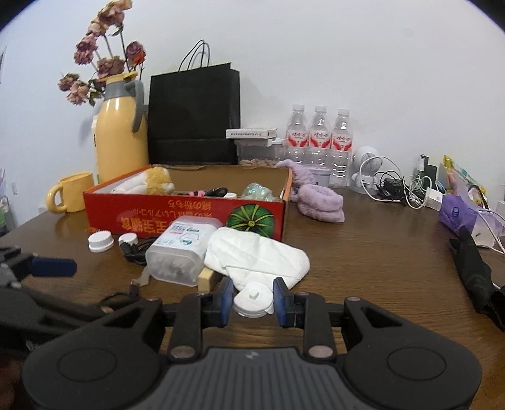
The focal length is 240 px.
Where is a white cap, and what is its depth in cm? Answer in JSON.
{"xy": [253, 300], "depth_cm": 13.7}
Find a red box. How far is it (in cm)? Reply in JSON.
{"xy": [186, 211], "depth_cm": 28.8}
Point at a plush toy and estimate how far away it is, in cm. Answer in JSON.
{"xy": [151, 184], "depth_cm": 34.7}
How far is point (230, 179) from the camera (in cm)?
49.4
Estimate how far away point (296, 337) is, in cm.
17.5
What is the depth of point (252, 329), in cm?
18.5
